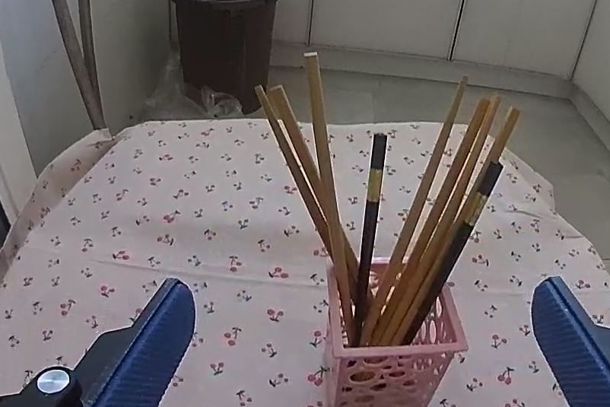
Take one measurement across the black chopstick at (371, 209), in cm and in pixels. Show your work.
Real size ≈ 12.7 cm
Endpoints: (356, 327), (381, 132)
Size in the image = √((381 − 356)² + (327 − 132)²) = 197 px
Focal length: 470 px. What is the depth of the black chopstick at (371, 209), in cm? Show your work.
Distance = focal length × real size ÷ size in the image = 470 × 12.7 ÷ 197 = 30.3 cm
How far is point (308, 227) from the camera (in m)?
0.443
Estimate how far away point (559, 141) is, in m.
1.195
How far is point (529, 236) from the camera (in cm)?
48.0
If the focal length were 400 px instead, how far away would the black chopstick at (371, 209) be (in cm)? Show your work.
Distance = focal length × real size ÷ size in the image = 400 × 12.7 ÷ 197 = 25.8 cm
